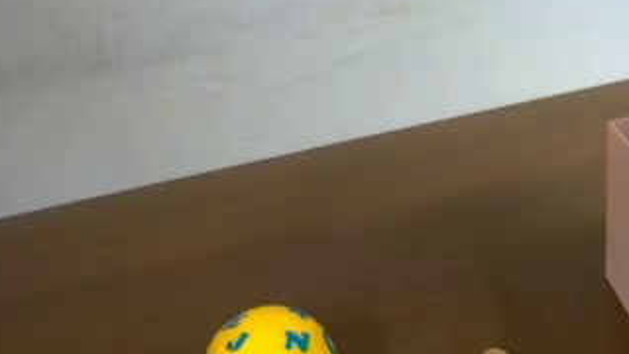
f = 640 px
> does the point at (79, 16) sit closer to the lens than the point at (622, 179) does
A: No
B: Yes
A: No
> If you stretched a string from the point at (531, 299) straight to the point at (490, 34), how long would it be?
A: 0.615 m
B: 0.309 m
B: 0.309 m
> Depth to the point at (574, 174), please.
A: 0.835 m
B: 1.451 m
C: 0.481 m
C: 0.481 m
> depth of the point at (490, 34) relative to the point at (620, 248), how much more
A: 0.268 m
B: 0.167 m
A: 0.268 m
> Under 0.39 m from the camera, the point at (250, 160)?
A: No
B: Yes
A: No
> How far back from the lens is the point at (531, 299)?
A: 0.362 m
B: 0.676 m
A: 0.362 m
> Judging from the image, how far is the point at (622, 179) from the point at (620, 248)?
A: 0.022 m
B: 0.046 m
B: 0.046 m
> If you stretched a string from the point at (250, 160) straight to the point at (79, 16), how long would it be?
A: 0.511 m
B: 0.842 m
C: 0.188 m
D: 0.310 m
C: 0.188 m
